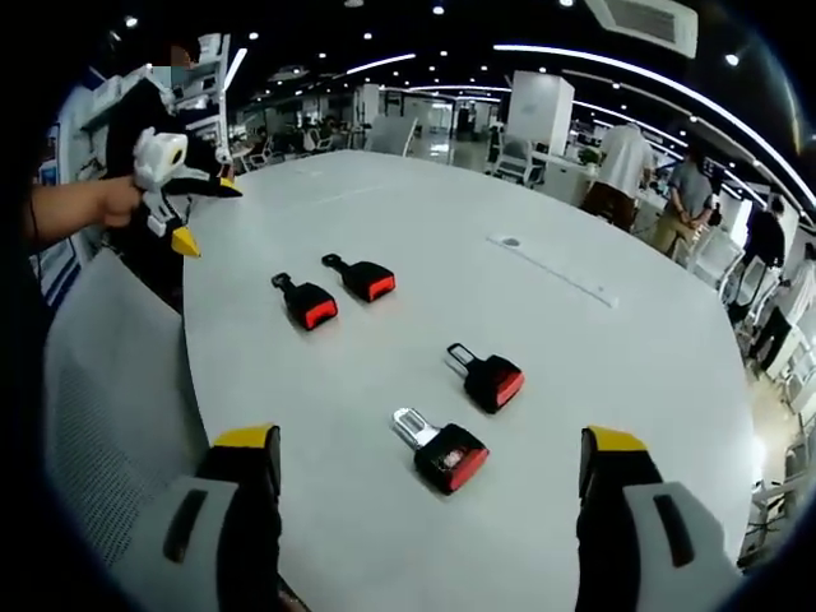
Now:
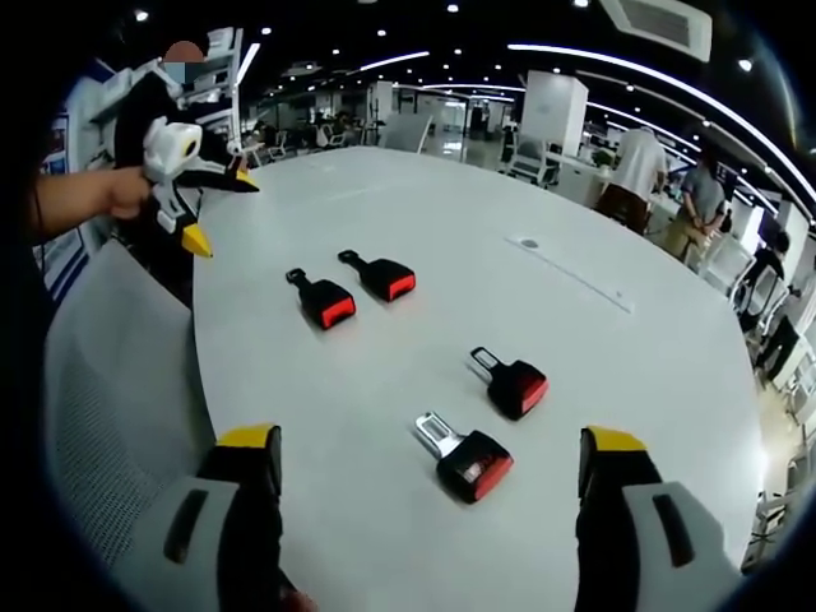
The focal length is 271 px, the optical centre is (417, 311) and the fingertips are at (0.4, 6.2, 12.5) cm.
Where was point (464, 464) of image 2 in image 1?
[439, 455]
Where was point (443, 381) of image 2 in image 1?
[423, 378]
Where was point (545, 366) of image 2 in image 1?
[520, 360]
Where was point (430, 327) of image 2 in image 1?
[409, 325]
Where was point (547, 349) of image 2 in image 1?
[529, 344]
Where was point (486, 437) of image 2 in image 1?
[461, 430]
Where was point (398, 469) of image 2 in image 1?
[380, 464]
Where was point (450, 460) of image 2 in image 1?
[426, 452]
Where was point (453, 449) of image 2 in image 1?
[429, 441]
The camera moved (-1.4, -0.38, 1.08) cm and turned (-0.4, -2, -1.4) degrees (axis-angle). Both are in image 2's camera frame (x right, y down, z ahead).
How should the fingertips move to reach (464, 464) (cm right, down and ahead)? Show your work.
Same point in image 1: (439, 455)
Lens distortion: too large to triangulate
Depth ≈ 17.7 cm
Right of the camera ≈ 3.5 cm
Down from the camera ≈ 11.5 cm
From the fingertips = (right, down, depth) − fingertips = (3.5, 11.5, 17.7) − (0.4, 6.2, 12.5) = (3.1, 5.3, 5.2) cm
Between the fingers? no
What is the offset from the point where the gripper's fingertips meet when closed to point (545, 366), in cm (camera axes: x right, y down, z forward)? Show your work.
Same point in image 1: (520, 360)
Lens distortion: too large to triangulate
Depth ≈ 28.7 cm
Right of the camera ≈ 14.9 cm
Down from the camera ≈ 6.5 cm
From the fingertips = (right, down, depth) − fingertips = (14.9, 6.5, 28.7) − (0.4, 6.2, 12.5) = (14.5, 0.3, 16.2) cm
Between the fingers? no
